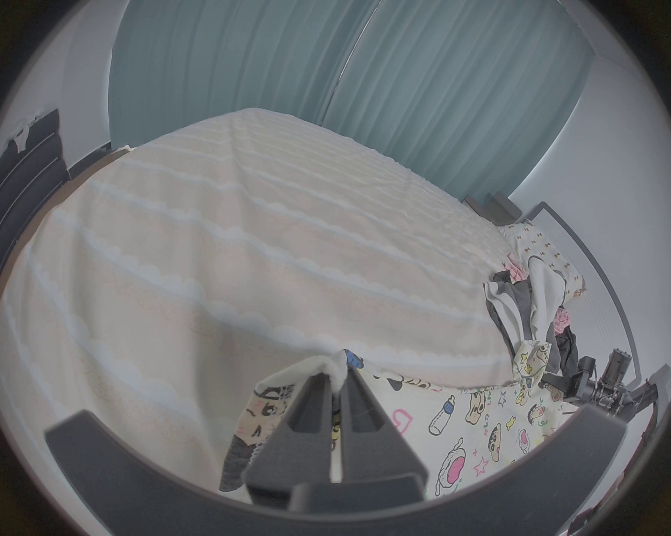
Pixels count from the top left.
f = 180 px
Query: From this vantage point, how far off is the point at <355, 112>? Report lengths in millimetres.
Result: 813 mm.
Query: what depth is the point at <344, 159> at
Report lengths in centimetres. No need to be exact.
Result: 48 cm.
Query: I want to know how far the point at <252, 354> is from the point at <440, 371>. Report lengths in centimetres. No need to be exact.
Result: 19 cm.
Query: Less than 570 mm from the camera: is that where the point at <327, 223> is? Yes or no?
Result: Yes.
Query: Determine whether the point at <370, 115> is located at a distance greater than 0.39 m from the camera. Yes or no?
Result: Yes.
